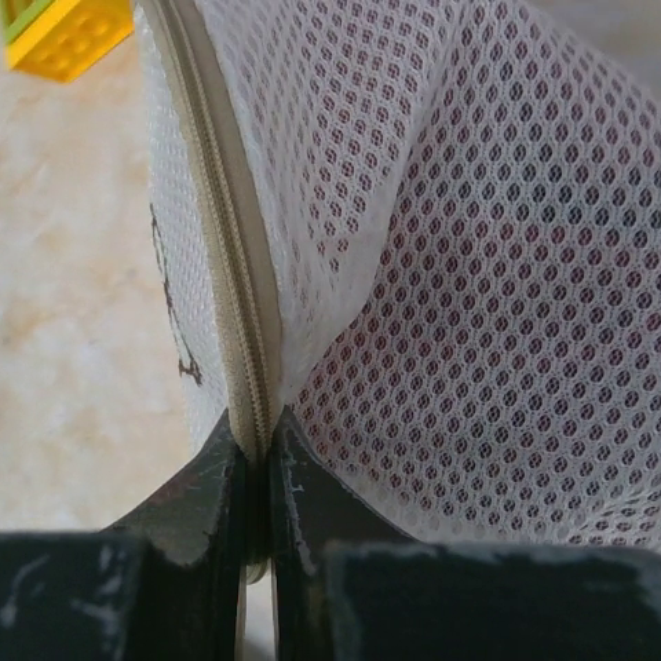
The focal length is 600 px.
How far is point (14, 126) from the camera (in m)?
0.338
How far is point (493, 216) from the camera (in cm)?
14.1
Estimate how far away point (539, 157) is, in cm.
13.9
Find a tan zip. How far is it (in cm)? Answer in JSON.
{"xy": [227, 196], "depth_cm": 10.2}
